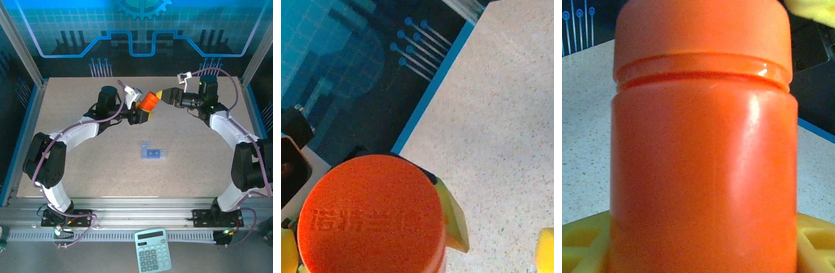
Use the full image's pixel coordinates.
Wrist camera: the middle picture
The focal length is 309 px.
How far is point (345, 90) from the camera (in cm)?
75.5
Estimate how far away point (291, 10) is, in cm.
67.5
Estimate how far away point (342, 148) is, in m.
0.786
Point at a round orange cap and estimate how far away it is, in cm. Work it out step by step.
Pixel: (371, 228)
Edge pixels: (297, 234), (447, 234)
Size in pixels = 447 - 297 = 150 px
Real size ≈ 4.7 cm
Distance from the camera = focal length × real size / size in pixels = 309 × 4.7 / 150 = 9.7 cm
